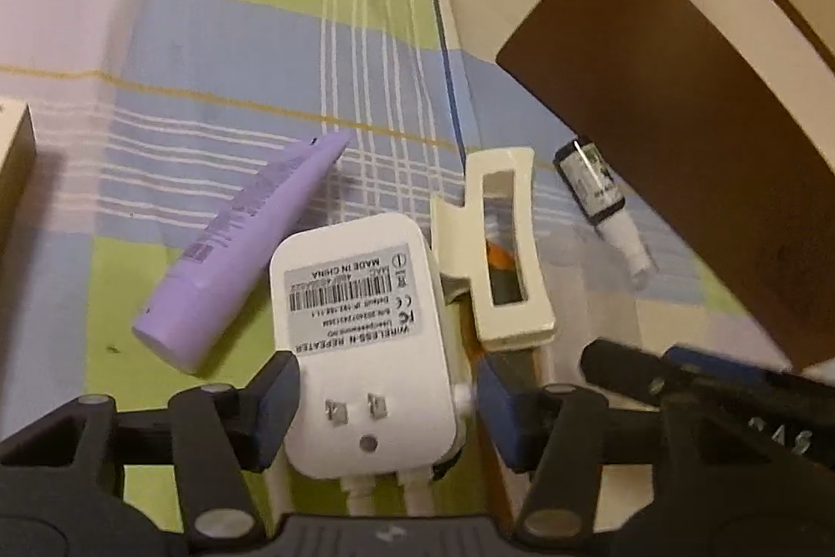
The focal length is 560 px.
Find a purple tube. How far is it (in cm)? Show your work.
Position in the image: (248, 243)
Edge pixels: (214, 218), (271, 258)
Size in the image = sqrt((271 - 214)^2 + (258 - 218)^2) = 70 px
Real size ≈ 2.6 cm
Depth = focal length * real size / size in the image = 560 * 2.6 / 70 = 20.8 cm
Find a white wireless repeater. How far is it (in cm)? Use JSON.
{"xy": [364, 320], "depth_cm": 18.0}
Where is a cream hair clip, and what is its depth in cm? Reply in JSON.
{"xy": [498, 249], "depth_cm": 23.7}
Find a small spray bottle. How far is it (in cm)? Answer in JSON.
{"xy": [600, 216], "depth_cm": 29.7}
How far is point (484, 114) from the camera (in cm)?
31.3
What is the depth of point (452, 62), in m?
0.32
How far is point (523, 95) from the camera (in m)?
0.34
